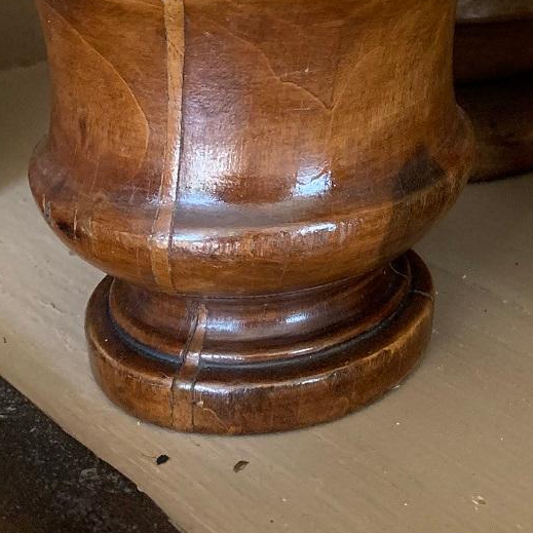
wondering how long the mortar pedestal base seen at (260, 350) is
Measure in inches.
3.2
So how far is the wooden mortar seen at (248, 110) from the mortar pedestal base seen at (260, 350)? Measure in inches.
2.5
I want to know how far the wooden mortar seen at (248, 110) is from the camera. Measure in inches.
16.4
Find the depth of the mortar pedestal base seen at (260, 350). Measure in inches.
17.3
